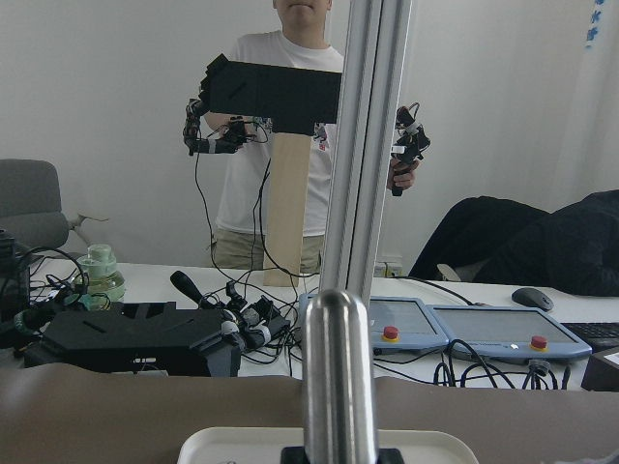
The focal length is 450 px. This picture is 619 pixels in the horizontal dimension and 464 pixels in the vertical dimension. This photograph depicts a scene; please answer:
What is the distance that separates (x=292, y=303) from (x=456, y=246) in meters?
1.07

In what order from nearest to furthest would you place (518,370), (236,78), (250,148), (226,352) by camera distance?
(226,352) → (518,370) → (236,78) → (250,148)

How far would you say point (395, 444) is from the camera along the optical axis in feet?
1.63

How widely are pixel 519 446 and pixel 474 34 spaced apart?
2.21 meters

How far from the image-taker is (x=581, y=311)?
1189 mm

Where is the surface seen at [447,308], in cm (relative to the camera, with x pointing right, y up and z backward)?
(32.3, -17.5, -105.9)

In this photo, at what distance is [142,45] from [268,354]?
1844 millimetres

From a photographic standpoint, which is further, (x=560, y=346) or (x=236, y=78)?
(x=236, y=78)

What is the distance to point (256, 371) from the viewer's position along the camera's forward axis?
2.646ft

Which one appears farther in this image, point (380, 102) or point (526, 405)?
point (526, 405)

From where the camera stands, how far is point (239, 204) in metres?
1.42

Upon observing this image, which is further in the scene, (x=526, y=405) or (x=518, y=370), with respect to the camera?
(x=518, y=370)

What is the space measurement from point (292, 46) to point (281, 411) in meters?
1.12

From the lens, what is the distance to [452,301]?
3.815 ft

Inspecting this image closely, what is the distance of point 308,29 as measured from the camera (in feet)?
4.30

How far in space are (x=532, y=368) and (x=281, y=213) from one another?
2.126 ft

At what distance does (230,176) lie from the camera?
1.44 m

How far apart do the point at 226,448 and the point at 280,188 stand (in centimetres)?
72.8

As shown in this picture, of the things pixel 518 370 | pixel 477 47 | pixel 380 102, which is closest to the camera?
pixel 380 102

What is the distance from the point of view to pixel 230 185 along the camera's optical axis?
4.715ft

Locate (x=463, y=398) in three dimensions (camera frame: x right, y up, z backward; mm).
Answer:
(202, -216, -591)

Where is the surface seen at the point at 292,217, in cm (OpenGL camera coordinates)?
(-4.4, 4.5, -113.3)

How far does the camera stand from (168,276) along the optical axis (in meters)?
1.16
